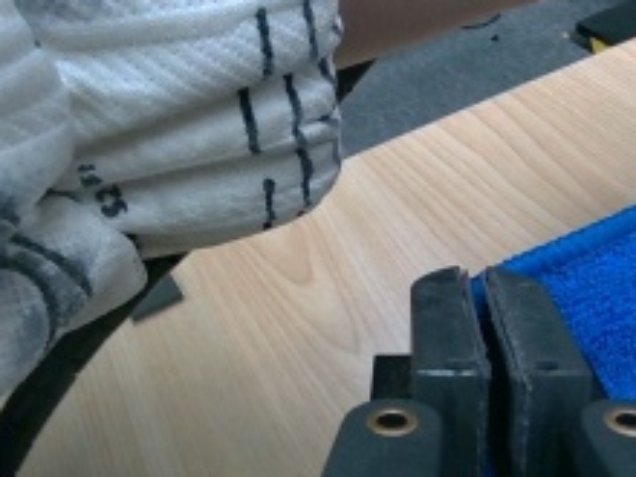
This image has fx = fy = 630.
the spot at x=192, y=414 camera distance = 219 millimeters.
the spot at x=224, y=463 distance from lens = 204 millimeters.
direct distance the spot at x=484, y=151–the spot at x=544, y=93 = 56 millimeters.
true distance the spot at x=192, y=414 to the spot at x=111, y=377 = 37 millimeters.
